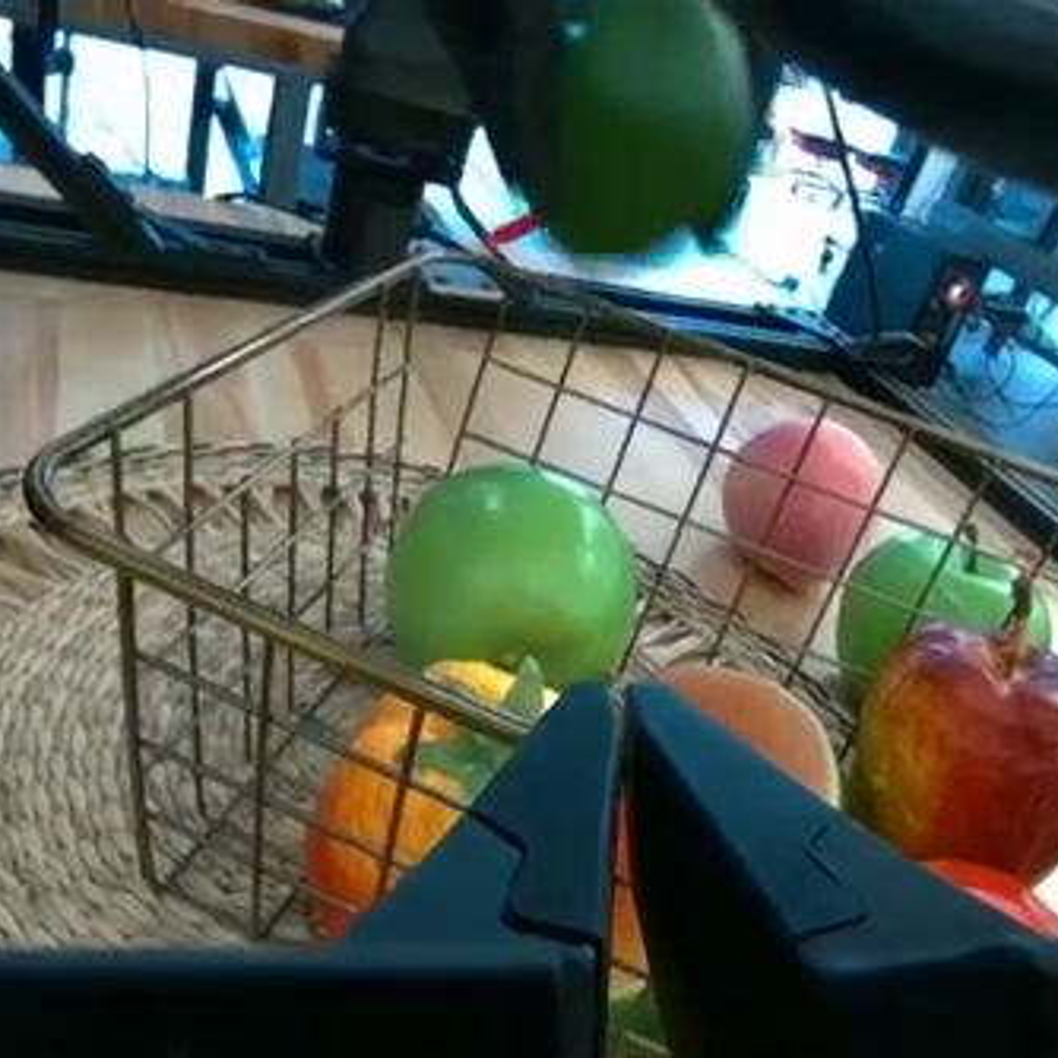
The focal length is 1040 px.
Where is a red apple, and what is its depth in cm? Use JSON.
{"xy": [980, 774], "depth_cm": 27.6}
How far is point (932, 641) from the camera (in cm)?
30.3
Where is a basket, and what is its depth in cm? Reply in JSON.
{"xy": [524, 397], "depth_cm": 61.1}
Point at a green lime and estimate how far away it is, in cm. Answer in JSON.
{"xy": [657, 140], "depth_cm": 18.8}
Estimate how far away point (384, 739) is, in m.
0.231
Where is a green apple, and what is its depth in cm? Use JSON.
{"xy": [882, 597], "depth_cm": 40.2}
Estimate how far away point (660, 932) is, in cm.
9.0
